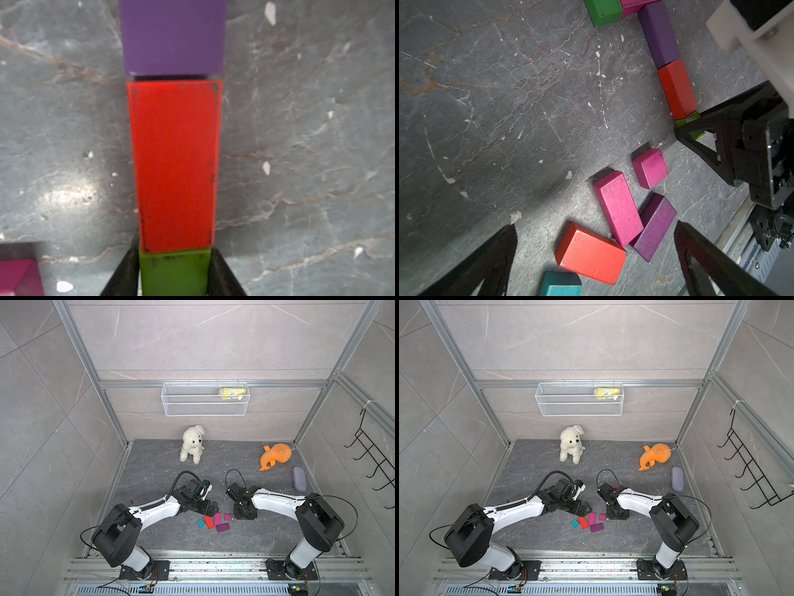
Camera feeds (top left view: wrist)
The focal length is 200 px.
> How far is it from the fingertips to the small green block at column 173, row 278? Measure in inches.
0.6 in
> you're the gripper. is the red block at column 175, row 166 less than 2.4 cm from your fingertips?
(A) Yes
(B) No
(B)
